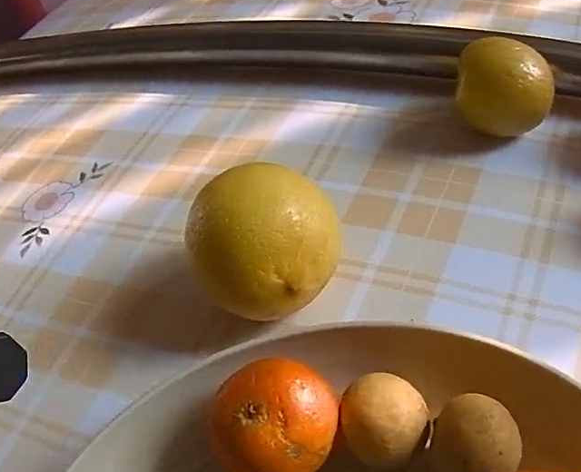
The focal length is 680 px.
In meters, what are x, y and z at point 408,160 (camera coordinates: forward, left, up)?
(0.311, -0.054, 0.036)

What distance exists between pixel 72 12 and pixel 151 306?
0.40m

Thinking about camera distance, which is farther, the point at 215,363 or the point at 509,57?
the point at 509,57

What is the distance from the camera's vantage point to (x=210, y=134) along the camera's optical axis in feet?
1.18

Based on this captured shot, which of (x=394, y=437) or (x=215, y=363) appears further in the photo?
(x=215, y=363)

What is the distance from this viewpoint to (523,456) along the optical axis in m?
0.19

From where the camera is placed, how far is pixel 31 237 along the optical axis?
0.33 m

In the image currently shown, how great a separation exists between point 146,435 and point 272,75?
24.4cm

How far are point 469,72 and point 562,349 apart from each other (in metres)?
0.13

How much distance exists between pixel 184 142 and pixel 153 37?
99 millimetres

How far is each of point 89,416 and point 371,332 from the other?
113mm

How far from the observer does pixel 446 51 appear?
1.102 feet

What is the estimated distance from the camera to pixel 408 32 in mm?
345

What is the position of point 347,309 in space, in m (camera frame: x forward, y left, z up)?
(0.254, -0.021, -0.028)

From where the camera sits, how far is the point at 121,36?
42.6 cm

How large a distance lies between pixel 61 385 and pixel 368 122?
0.632 ft

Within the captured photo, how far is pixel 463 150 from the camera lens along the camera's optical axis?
0.31 meters

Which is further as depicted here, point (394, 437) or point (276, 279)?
point (276, 279)

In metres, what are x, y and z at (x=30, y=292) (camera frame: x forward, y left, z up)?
(0.301, 0.121, -0.023)

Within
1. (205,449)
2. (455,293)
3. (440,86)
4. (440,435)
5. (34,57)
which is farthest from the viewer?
(34,57)

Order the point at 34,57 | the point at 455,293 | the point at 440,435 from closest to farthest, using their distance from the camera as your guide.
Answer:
the point at 440,435
the point at 455,293
the point at 34,57

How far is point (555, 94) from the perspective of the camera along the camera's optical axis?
31.9 cm

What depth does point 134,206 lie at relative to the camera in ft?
1.08
